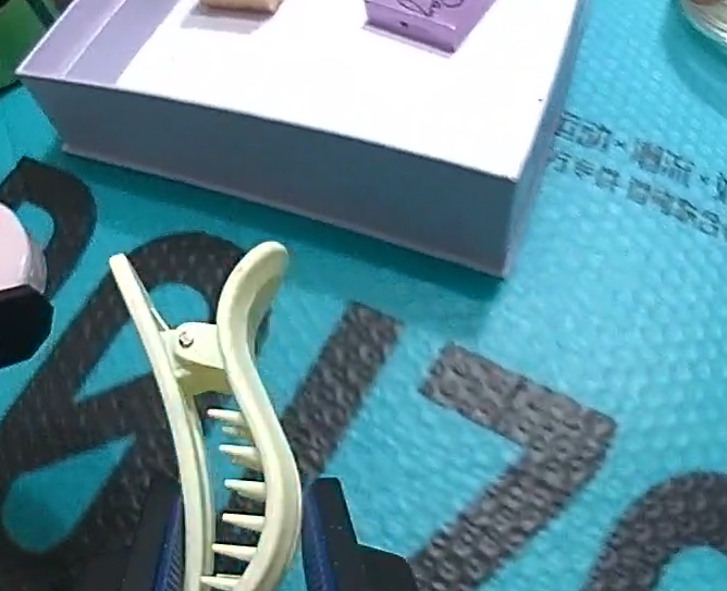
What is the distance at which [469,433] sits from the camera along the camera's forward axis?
0.225 meters

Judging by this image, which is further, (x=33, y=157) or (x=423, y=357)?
(x=33, y=157)

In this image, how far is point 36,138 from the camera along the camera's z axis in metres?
0.317

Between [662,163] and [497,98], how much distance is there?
7.8 centimetres

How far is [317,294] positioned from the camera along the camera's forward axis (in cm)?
25.5

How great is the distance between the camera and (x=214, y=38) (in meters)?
0.327

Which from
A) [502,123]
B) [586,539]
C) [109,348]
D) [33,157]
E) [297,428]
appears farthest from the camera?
[33,157]

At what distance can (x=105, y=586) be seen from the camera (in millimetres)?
79

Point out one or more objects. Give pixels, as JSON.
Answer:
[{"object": "cream hair clip", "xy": [225, 447]}]

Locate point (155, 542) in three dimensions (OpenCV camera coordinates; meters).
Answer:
(-0.029, 0.036, 0.089)

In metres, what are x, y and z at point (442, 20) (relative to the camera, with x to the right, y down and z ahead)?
(0.040, -0.127, 0.292)

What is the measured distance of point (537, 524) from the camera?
0.684 feet

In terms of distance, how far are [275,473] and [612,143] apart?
228 millimetres

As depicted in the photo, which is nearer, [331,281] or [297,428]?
[297,428]

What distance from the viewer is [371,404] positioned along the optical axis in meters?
0.233

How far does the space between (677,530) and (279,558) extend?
0.162 m

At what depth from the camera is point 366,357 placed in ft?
0.792

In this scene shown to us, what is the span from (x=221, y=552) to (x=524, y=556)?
13.5 cm
